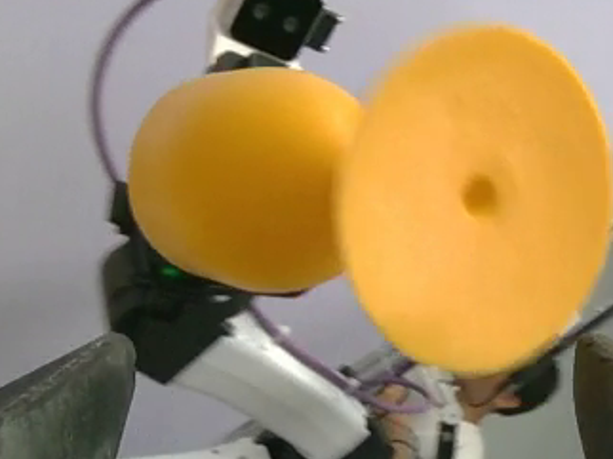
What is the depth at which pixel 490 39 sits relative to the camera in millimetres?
154

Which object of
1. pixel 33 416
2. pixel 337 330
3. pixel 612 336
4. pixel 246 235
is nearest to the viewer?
pixel 33 416

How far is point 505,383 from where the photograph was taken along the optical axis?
1.638 metres

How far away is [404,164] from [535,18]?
707mm

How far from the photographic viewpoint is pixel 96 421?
0.133m

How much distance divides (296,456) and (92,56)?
42.3cm

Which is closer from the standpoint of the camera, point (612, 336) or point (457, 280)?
point (457, 280)

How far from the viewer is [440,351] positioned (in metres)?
0.160

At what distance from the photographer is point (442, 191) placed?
160mm

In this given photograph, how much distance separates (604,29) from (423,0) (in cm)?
21.9

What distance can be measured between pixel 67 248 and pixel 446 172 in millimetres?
705

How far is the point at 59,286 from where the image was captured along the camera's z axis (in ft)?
2.692

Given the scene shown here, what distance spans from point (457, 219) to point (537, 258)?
21 mm

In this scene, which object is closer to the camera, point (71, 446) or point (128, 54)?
point (71, 446)

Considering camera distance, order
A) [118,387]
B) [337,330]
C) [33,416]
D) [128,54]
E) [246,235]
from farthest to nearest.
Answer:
[337,330] → [128,54] → [246,235] → [118,387] → [33,416]

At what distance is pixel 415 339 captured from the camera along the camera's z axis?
0.522 ft

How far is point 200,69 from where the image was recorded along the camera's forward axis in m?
0.758

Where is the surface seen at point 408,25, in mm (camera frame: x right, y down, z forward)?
(108, -214, 770)

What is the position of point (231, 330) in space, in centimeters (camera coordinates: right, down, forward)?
(-4.8, 6.6, 49.8)

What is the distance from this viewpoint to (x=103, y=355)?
0.137 meters

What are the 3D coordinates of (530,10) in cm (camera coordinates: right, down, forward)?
(24.4, -23.9, 78.2)

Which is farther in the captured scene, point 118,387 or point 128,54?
point 128,54

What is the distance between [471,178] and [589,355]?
4.8 centimetres
